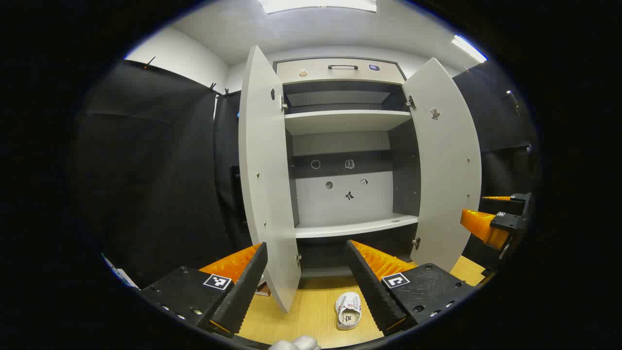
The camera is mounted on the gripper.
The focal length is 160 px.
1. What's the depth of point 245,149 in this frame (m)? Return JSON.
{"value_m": 0.219}
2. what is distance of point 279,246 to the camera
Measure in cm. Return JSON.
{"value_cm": 31.1}
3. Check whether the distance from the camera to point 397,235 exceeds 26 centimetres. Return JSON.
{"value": true}
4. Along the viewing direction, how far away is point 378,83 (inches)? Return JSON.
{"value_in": 18.5}
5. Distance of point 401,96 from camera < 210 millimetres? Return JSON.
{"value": false}
